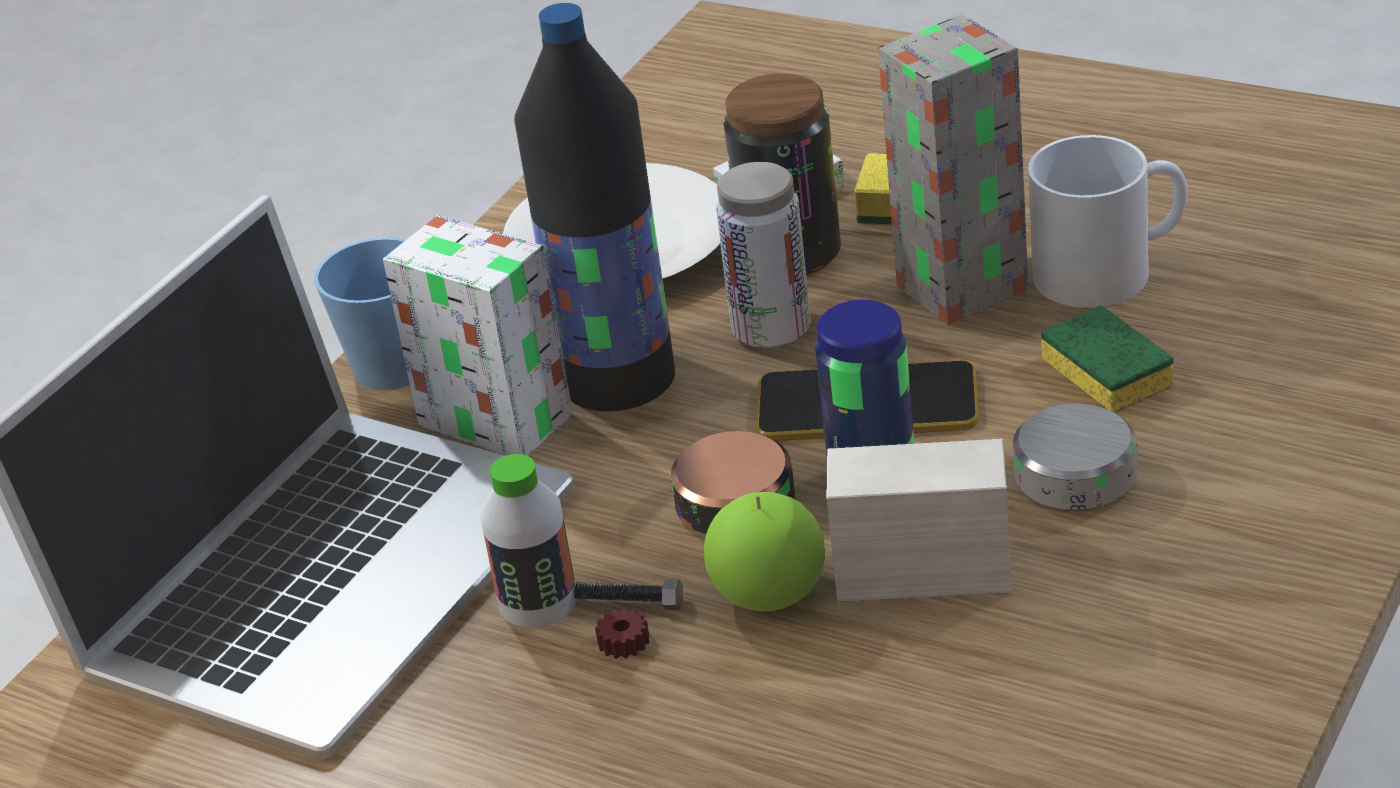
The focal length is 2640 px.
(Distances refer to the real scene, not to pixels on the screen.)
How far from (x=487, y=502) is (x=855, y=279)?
450mm

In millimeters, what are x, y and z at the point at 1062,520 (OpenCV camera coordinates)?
(248, 87, 1806)

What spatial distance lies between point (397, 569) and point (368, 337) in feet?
0.757

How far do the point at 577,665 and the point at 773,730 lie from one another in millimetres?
149

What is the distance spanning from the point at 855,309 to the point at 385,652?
1.284ft

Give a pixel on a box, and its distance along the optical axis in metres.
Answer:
(955,167), 1.933 metres

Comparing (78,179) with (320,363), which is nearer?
(320,363)

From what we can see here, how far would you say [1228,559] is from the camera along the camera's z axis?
1.755 m

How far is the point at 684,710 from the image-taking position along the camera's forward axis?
169.5cm

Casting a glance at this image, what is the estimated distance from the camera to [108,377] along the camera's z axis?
176.8 centimetres

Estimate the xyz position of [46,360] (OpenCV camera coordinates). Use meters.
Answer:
(-0.802, -0.041, 3.232)

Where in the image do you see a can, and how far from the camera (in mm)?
[727, 474], 1831 mm

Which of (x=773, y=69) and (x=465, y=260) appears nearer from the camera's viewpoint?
(x=465, y=260)

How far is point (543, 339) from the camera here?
1909 millimetres

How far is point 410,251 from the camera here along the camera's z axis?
6.202 feet

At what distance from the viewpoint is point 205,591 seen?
182.7 cm

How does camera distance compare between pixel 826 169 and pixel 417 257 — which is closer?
pixel 417 257

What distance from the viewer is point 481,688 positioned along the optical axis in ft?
5.686

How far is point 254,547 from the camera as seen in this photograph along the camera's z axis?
73.20 inches
